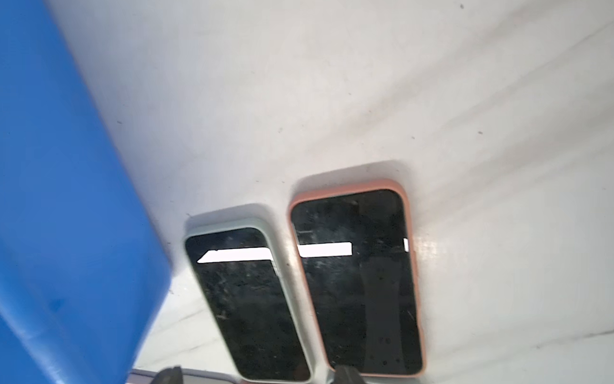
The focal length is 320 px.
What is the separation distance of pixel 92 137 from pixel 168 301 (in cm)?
15.2

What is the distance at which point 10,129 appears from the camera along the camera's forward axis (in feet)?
0.437

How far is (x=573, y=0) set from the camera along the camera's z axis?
0.163 m

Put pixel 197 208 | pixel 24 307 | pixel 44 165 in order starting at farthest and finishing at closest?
pixel 197 208, pixel 44 165, pixel 24 307

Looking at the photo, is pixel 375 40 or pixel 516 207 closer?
pixel 375 40

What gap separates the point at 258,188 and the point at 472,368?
198 mm

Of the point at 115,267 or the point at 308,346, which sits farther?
the point at 308,346

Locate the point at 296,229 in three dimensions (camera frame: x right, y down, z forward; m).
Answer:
(-0.008, 0.024, 0.214)

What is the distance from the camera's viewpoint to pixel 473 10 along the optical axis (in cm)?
16.7

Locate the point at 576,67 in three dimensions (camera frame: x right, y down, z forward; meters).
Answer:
(0.123, -0.053, 0.172)

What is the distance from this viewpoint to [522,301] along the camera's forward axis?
22.2 cm

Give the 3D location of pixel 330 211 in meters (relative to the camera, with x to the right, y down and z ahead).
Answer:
(0.013, 0.012, 0.206)

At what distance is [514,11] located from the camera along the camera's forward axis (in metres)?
0.166

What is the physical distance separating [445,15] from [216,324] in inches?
9.91

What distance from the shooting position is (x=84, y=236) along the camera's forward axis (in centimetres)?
16.4

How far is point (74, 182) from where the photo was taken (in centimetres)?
16.6

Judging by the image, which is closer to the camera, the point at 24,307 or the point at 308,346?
the point at 24,307

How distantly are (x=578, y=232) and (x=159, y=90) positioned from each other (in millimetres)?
257

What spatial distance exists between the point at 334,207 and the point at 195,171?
0.099 meters

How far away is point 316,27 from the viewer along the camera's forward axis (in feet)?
0.575

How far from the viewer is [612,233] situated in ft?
0.652

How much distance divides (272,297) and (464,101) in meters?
0.170

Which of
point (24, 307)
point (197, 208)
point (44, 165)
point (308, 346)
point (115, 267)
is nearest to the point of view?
point (24, 307)
